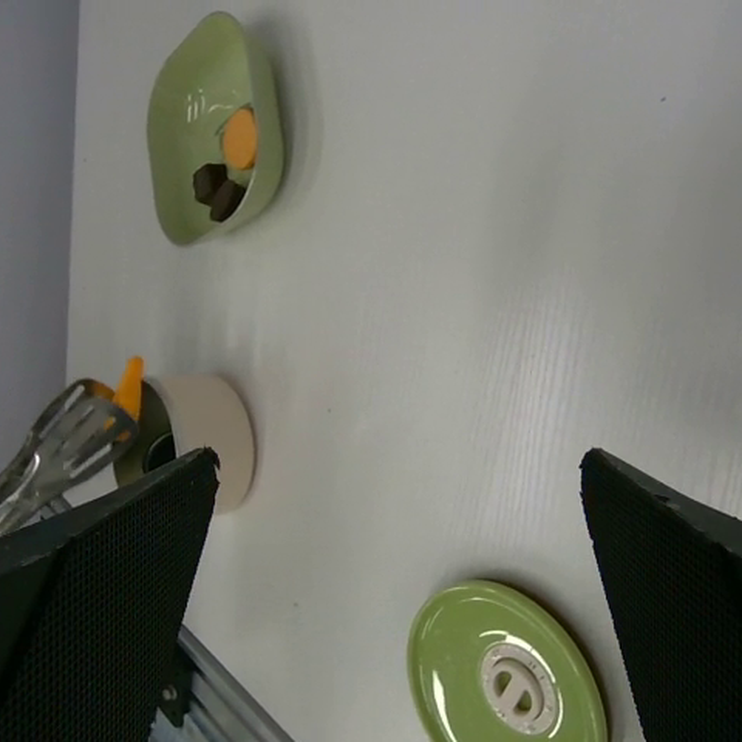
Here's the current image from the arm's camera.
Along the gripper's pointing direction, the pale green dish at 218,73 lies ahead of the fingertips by 38.1 cm.
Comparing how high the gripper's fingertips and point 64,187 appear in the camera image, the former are lower.
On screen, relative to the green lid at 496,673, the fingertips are higher.
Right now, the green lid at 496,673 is 20.6 cm from the gripper tips.
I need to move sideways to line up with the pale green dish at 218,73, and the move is 13.7 cm to the left.
